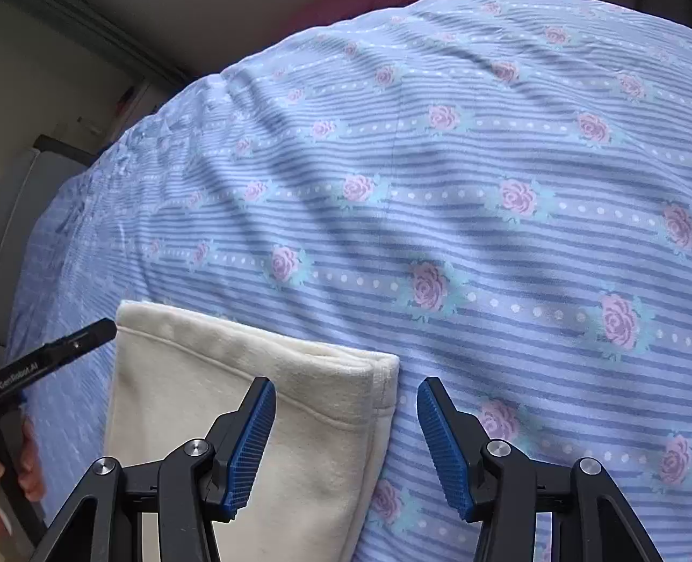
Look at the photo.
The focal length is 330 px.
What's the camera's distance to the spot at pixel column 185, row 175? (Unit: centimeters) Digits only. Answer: 32.0
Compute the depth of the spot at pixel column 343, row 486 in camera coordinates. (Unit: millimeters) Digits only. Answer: 132
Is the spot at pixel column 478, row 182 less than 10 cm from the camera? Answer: No
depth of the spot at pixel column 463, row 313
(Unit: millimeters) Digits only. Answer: 146
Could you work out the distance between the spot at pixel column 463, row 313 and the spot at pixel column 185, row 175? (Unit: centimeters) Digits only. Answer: 31.7
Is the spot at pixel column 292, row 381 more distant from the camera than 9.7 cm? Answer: Yes
